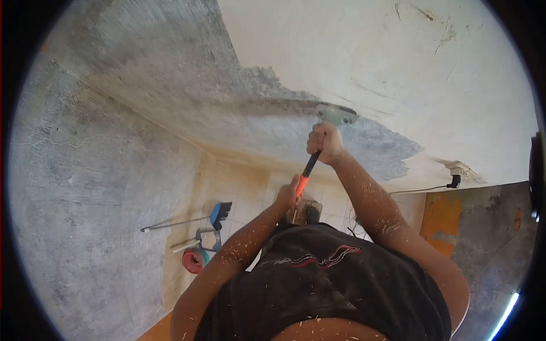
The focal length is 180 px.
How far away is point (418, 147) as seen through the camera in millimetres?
378

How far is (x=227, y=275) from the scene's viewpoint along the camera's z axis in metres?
0.274

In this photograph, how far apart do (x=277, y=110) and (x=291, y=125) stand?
102mm

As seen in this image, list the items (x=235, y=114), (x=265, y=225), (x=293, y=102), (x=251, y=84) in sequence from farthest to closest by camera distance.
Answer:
(x=235, y=114) → (x=265, y=225) → (x=293, y=102) → (x=251, y=84)

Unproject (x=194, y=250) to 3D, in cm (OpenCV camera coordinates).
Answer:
(-95.7, 87.4, 176.5)

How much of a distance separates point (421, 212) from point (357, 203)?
209.1 cm

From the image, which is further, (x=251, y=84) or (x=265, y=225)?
(x=265, y=225)

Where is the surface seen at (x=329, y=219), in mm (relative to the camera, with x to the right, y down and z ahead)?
(569, 462, 1769)

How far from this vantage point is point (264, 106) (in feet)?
1.502

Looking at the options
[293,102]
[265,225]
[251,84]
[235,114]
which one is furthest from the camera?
[235,114]

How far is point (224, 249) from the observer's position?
38.4 cm

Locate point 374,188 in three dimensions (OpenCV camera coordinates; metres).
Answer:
(0.215, 0.027, 0.338)

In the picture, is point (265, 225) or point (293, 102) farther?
point (265, 225)

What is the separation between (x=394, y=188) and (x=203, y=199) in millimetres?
1755

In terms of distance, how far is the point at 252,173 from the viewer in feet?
6.145

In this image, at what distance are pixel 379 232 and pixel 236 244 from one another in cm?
33.1

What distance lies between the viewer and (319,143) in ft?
1.282

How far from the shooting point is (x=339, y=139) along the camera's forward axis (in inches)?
14.26

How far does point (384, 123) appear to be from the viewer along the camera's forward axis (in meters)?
0.353

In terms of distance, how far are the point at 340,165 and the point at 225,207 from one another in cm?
166.5

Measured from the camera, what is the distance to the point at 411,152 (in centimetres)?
43.3

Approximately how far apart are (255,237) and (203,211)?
1615mm
